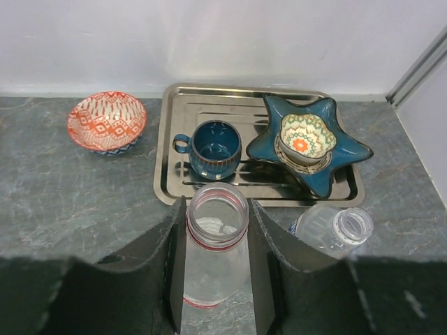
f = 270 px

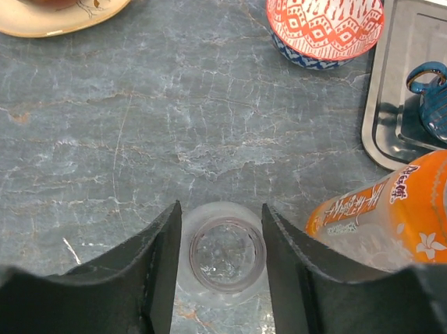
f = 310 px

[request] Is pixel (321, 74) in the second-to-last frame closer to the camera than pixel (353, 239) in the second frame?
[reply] No
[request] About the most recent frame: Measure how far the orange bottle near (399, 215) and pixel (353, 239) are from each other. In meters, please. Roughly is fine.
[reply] 0.06 metres
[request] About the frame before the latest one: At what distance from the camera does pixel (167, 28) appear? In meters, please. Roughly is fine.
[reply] 0.45 metres
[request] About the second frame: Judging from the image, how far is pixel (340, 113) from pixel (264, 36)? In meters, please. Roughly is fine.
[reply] 0.13 metres
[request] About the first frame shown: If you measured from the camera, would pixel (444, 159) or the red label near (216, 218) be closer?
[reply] The red label near (216, 218)
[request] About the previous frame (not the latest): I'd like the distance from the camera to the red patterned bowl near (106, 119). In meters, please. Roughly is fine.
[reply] 0.47 metres
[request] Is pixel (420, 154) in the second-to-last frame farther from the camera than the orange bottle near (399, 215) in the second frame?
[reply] Yes
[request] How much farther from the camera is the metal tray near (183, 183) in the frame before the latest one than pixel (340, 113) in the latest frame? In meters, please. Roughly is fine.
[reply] 0.11 metres
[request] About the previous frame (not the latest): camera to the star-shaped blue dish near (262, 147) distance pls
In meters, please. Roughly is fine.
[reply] 0.46 metres
